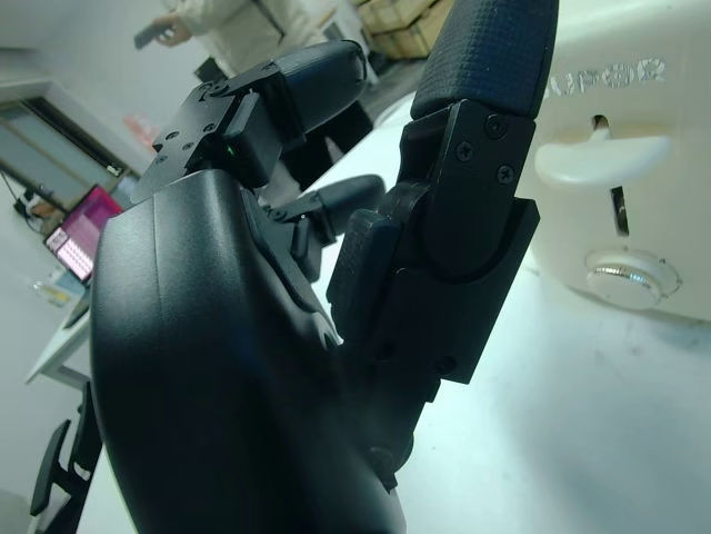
Q: What's the camera's distance to the spot at (110,23)? Answer in a sentence.
A: The spot at (110,23) lies at roughly 244.8 centimeters from the camera.
Q: What's the camera's distance to the spot at (572,258)? Answer in a sentence.
A: The spot at (572,258) lies at roughly 16.1 centimeters from the camera.
Q: What's the camera's distance to the spot at (26,343)? Answer in a sentence.
A: The spot at (26,343) lies at roughly 175.8 centimeters from the camera.
Q: What's the camera's distance to the spot at (569,231)? Answer in a sentence.
A: The spot at (569,231) lies at roughly 14.8 centimeters from the camera.
Q: What's the camera's distance to the spot at (39,423)? Answer in a sentence.
A: The spot at (39,423) lies at roughly 166.6 centimeters from the camera.
Q: What's the camera's distance to the spot at (617,29)? Answer in a sentence.
A: The spot at (617,29) lies at roughly 7.8 centimeters from the camera.
